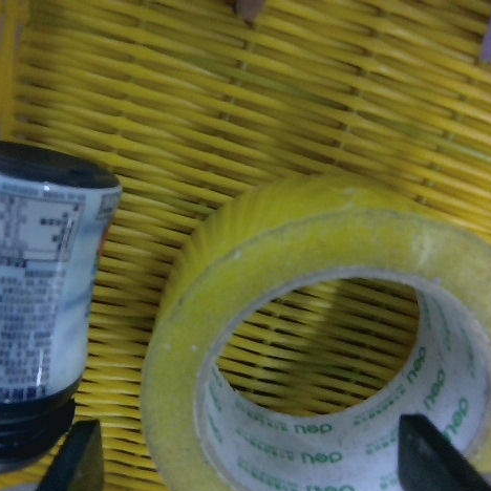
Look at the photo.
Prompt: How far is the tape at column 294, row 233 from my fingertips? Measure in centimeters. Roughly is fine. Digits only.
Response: 8

